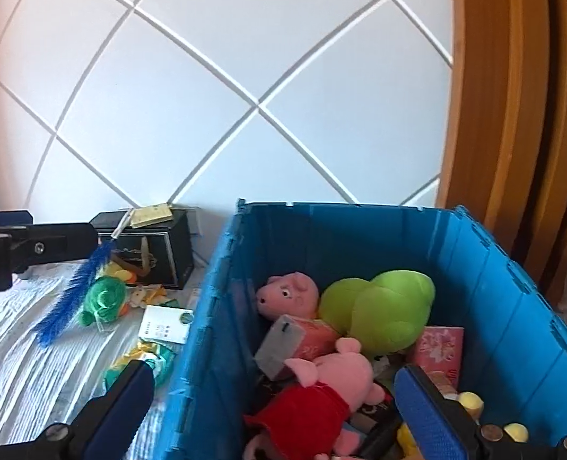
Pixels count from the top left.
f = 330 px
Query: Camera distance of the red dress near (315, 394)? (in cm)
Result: 32.7 cm
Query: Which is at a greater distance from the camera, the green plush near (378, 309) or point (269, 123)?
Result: point (269, 123)
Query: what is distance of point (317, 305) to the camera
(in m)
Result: 0.560 m
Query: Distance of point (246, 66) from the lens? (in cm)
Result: 68.1 cm
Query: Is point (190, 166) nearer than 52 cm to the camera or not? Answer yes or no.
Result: no
